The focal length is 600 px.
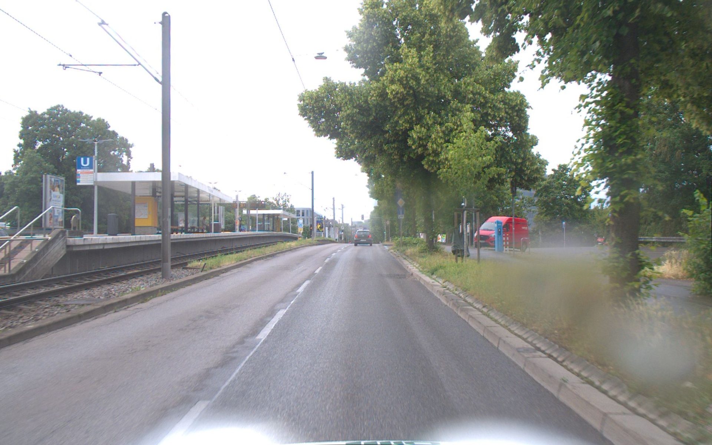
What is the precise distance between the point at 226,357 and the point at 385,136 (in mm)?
21886

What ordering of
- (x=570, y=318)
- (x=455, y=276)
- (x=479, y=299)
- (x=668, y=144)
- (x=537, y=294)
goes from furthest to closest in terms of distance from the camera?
(x=668, y=144) → (x=455, y=276) → (x=479, y=299) → (x=537, y=294) → (x=570, y=318)

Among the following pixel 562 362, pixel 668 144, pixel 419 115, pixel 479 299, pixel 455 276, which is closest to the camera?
pixel 562 362

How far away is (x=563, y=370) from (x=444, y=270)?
10.5 metres

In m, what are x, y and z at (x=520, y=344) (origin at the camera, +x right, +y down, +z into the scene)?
(1.93, 1.46, 7.30)

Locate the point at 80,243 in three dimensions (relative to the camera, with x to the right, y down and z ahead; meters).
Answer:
(-8.87, 0.75, 18.85)

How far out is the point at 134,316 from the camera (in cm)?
1037

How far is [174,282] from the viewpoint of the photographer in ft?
49.9

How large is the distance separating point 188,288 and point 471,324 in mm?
7927

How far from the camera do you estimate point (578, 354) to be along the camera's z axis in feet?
20.9

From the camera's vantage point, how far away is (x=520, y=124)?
27.9 meters

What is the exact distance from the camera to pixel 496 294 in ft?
36.0

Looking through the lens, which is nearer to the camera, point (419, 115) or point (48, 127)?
point (419, 115)

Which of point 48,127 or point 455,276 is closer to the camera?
point 455,276

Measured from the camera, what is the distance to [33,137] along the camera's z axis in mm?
70530

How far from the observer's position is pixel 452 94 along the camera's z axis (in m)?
27.1

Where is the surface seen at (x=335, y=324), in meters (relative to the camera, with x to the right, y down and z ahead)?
(-0.42, 1.60, 9.53)

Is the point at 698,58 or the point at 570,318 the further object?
the point at 698,58

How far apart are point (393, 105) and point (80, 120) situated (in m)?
58.4

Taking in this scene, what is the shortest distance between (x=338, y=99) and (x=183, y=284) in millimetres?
14286

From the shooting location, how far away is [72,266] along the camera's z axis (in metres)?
19.8

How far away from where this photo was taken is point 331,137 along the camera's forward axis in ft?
93.5

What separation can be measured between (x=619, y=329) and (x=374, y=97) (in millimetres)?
20731
